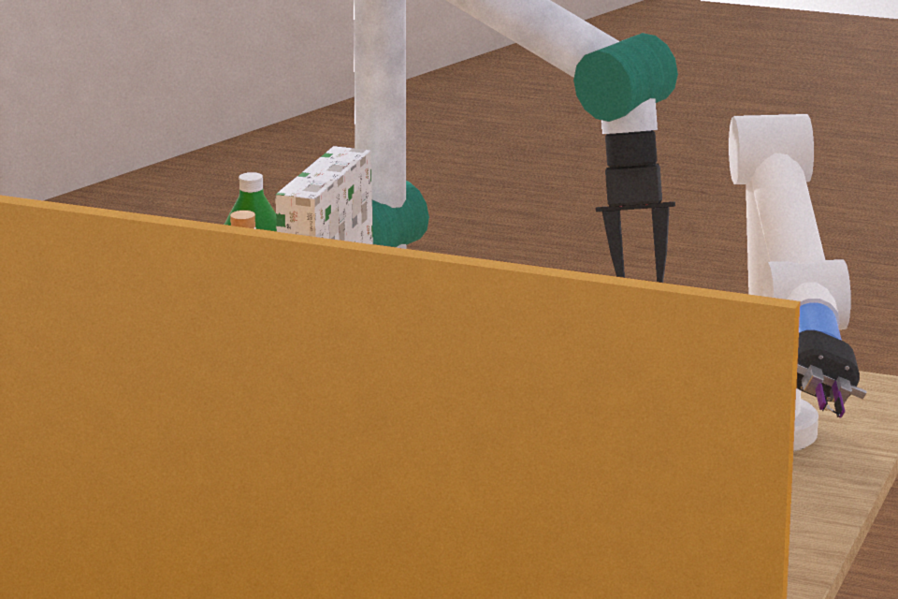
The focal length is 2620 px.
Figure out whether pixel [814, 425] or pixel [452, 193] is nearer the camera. It's pixel [814, 425].
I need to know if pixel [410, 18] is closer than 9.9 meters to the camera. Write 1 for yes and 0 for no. 1
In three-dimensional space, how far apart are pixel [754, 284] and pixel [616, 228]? Straight line: 0.19 meters.
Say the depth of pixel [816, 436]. Pixel [816, 436] sits about 3.33 meters away.
